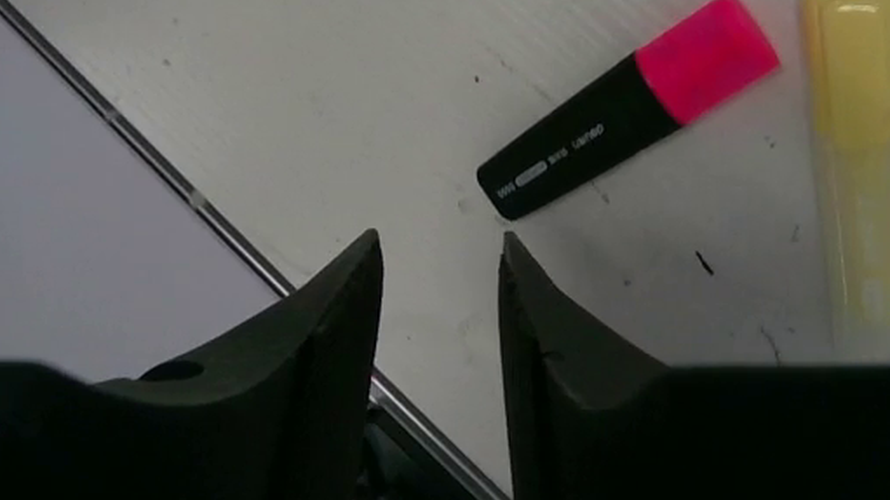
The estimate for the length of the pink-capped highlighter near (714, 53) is 10 cm.
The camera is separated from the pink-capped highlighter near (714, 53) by 19 cm.
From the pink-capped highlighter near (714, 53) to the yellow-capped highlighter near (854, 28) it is 4 cm.
